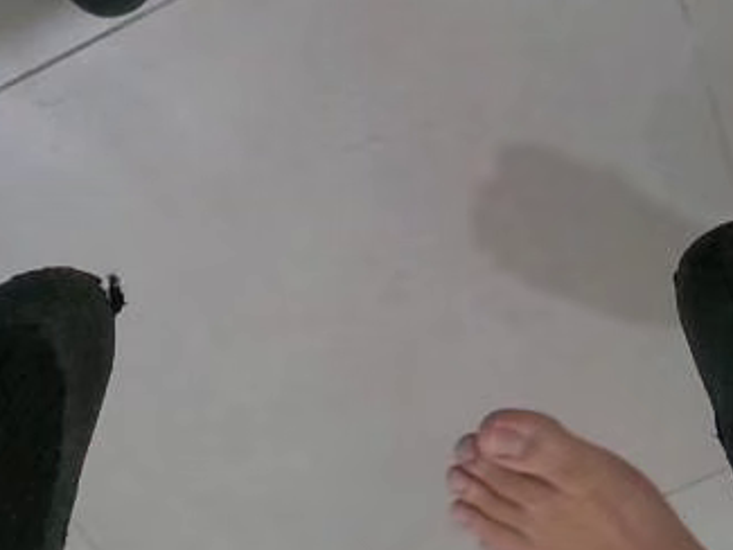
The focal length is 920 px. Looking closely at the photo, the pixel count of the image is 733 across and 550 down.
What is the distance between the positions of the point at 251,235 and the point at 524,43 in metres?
0.24

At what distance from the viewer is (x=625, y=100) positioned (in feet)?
2.13

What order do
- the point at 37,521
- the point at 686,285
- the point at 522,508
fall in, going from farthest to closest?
the point at 522,508, the point at 686,285, the point at 37,521

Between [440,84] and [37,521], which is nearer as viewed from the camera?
[37,521]

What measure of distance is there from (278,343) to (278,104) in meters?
0.20

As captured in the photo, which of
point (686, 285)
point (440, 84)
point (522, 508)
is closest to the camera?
point (686, 285)

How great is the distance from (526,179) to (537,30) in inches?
4.41

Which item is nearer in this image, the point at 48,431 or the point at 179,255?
the point at 48,431

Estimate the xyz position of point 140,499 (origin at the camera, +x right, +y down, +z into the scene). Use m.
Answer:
(-0.191, 0.188, 0.780)

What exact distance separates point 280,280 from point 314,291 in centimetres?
2.8

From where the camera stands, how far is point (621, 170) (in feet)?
2.22

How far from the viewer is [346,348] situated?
2.391 feet

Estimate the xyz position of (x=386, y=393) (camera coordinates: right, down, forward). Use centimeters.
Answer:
(1.6, 9.5, 75.5)

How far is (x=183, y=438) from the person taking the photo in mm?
750

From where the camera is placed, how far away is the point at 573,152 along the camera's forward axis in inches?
26.20

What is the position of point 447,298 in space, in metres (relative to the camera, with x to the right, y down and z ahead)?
(0.063, 0.017, 0.715)

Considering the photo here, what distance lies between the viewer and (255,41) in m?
0.59

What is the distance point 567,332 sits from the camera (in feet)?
2.44

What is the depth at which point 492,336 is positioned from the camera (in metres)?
0.74

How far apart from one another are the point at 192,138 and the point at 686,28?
0.35 metres

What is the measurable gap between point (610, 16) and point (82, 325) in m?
0.59

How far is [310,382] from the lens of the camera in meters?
0.74
